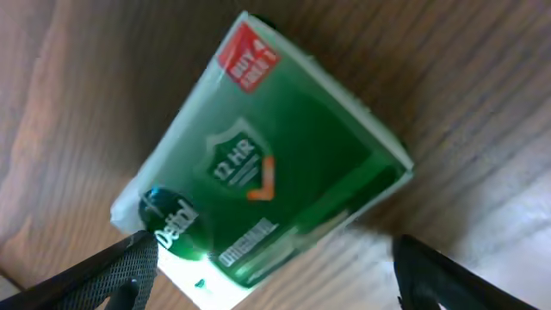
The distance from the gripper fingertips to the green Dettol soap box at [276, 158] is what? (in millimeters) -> 39 millimeters
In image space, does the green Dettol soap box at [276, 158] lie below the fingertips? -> no
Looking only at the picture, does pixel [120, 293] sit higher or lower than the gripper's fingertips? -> lower
